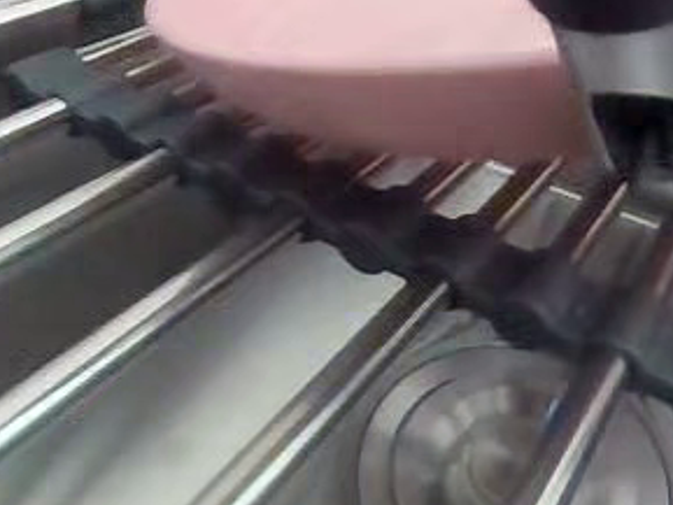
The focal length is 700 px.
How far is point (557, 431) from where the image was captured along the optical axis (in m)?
0.094

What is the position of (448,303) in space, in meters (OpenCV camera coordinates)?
(0.020, 0.009, 0.126)

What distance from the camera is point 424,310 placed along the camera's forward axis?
0.398 ft

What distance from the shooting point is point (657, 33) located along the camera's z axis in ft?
0.234

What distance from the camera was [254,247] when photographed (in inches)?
5.51

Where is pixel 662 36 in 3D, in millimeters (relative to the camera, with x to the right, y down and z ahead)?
(36, -24, 72)

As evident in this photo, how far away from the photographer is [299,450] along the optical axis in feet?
0.356

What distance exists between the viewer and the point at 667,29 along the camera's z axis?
71 millimetres

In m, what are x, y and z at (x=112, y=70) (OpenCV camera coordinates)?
(-0.059, -0.049, 0.197)

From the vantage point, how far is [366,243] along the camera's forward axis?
0.451 feet

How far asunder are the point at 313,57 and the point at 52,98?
0.306 feet

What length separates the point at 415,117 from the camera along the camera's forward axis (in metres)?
0.118

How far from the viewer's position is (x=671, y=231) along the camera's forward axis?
0.367ft
